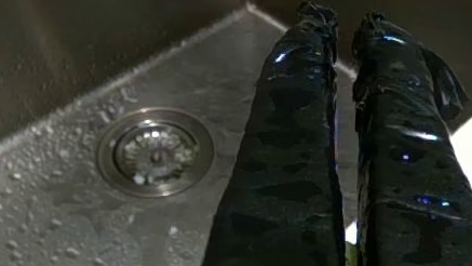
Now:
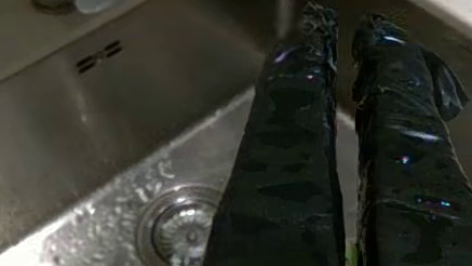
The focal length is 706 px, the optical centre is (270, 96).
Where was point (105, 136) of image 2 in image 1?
[66, 51]
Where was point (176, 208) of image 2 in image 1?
[140, 129]
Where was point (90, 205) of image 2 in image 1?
[48, 126]
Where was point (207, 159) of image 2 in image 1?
[173, 85]
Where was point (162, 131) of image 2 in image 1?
[126, 55]
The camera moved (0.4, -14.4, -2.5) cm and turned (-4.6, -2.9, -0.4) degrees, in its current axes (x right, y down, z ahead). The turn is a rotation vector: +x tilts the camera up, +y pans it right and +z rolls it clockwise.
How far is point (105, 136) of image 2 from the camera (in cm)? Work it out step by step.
Match in image 1: (66, 51)
Lens distortion: small
Corrected for the turn = (66, 51) rotated by (4.6, 2.9, 0.4) degrees = (103, -7)
Shift in y = -7 - 136 = -143 px
Pixels from centre = -7 - 96 = -103 px
Depth = (focal length * move down - pixels from centre * move ahead) / shift = (706 * (-14.4) - (-103) * (-2.5)) / (-143) = (-10166.4 - 257.5) / (-143) = -10423.9 / (-143) = 72.9 cm
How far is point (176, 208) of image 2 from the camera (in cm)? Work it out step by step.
Match in image 1: (140, 129)
Lens distortion: small
Corrected for the turn = (140, 129) rotated by (4.6, 2.9, 0.4) degrees = (177, 71)
Shift in y = 71 - 208 = -137 px
Pixels from centre = 71 - 96 = -25 px
Depth = (focal length * move down - pixels from centre * move ahead) / shift = (706 * (-14.4) - (-25) * (-2.5)) / (-137) = (-10166.4 - 62.5) / (-137) = -10228.9 / (-137) = 74.7 cm
